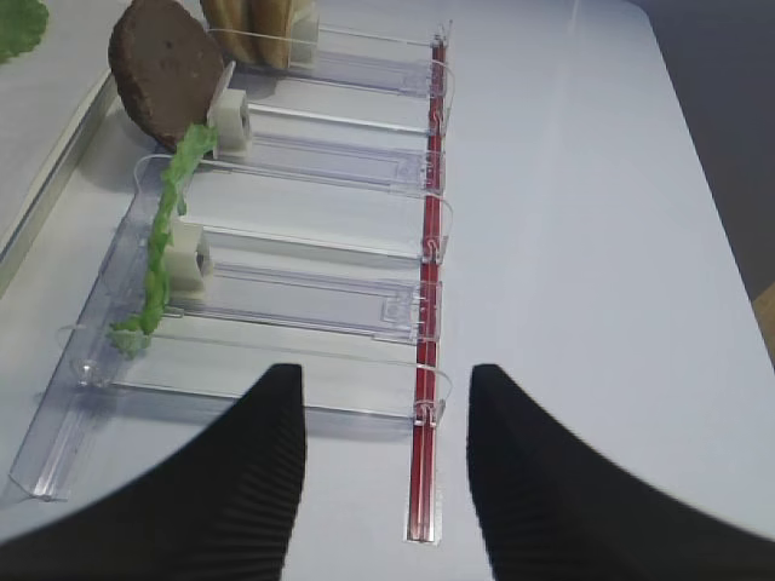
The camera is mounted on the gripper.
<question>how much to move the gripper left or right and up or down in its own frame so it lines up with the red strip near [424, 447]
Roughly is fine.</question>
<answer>1 in right / 5 in down.</answer>
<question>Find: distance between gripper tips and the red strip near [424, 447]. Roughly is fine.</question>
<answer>7 in.</answer>
